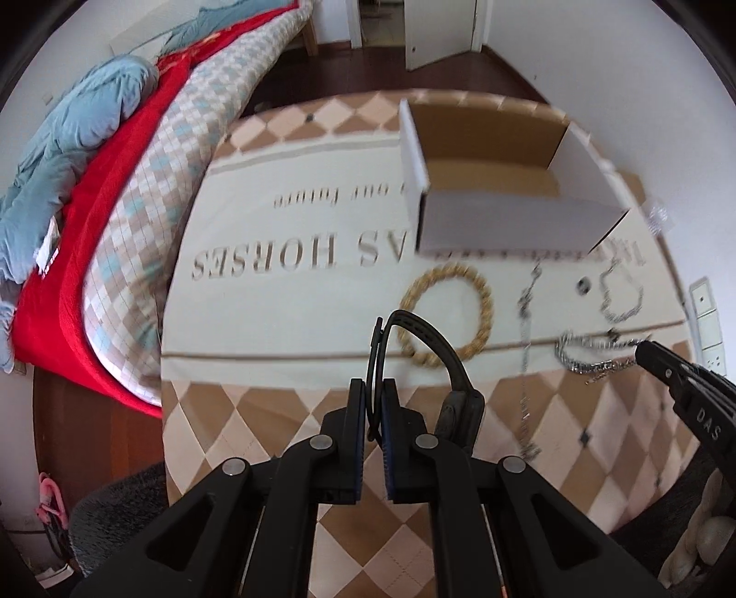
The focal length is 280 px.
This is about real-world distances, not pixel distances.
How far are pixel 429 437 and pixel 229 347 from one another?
18.0 centimetres

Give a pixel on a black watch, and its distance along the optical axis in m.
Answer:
(453,368), 0.124 m

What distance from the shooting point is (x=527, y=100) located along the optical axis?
102.0 centimetres

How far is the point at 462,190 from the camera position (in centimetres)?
15.4

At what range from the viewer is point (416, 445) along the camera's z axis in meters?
0.079

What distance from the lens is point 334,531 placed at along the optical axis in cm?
15.6

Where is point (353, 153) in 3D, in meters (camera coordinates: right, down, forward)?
(-0.018, -0.170, 0.268)

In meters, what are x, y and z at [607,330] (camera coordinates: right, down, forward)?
(0.213, 0.016, 0.188)

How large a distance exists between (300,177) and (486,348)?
0.237 metres

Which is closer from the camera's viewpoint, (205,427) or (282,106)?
(205,427)

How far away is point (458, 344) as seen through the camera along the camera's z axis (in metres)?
0.195

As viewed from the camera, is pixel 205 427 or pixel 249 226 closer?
pixel 205 427

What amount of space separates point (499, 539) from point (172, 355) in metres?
0.263

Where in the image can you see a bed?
(115, 207)

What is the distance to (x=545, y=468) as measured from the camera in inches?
6.24

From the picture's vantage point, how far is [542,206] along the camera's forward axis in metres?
0.158

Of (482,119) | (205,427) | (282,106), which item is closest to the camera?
(205,427)

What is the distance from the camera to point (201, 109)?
354mm

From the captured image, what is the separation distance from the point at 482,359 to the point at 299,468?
15.9cm
